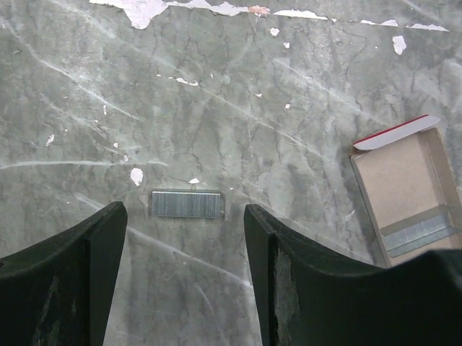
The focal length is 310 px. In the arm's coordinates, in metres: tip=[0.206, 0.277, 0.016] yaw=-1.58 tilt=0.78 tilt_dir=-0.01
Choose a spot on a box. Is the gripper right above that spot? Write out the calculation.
Box: pixel (398, 158)
Spot straight below the gripper: (185, 207)
Error right in the image ≈ 0.106 m
Error up in the image ≈ 0.025 m
Image right, in the arm's axes = (cos(yaw), sin(yaw)) = (cos(-1.58), sin(-1.58)) = (-0.009, -1.000)
Image up, in the arm's axes = (-sin(yaw), cos(yaw)) = (1.000, -0.009)
Move = error right × image right + error up × image up = 0.106 × (-0.009, -1.000) + 0.025 × (1.000, -0.009) = (0.024, -0.106) m
New position = tip + move = (0.206, 0.277) + (0.024, -0.106) = (0.230, 0.171) m
Distance to move = √(0.024² + (-0.106)²) = 0.109 m
Lined up (within 0.02 m)? 0.109 ≥ 0.02, so no
